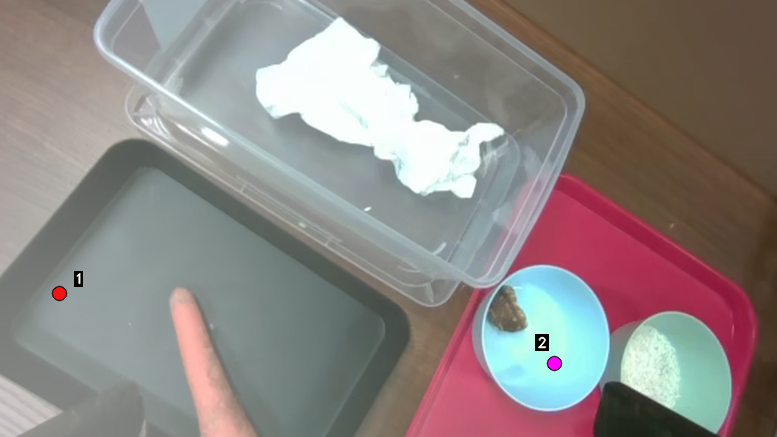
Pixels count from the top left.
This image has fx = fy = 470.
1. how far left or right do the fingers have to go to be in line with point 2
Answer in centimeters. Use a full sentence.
The sideways correction needed to align the end effector with point 2 is 16.6 centimetres to the right.
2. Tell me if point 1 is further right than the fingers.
No
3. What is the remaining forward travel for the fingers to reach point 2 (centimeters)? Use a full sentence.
Moving straight along its axis, the tool tip reaches the level of point 2 after 26.5 centimetres.
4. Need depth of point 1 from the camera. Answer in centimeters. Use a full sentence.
In camera coordinates, point 1 has a depth of 35.2 centimetres.
